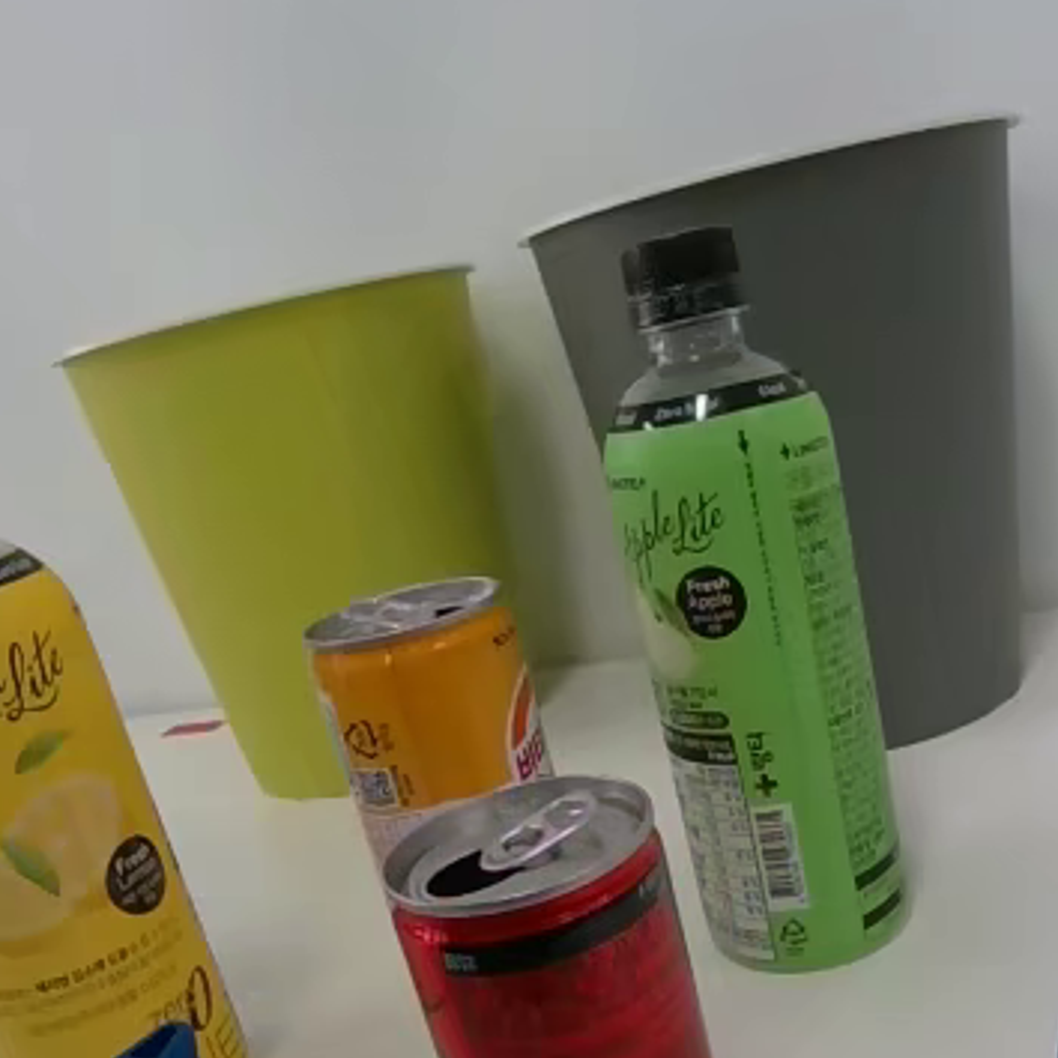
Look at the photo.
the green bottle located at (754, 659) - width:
6.1 centimeters
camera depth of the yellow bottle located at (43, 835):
29.5 centimeters
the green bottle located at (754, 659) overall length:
20.7 centimeters
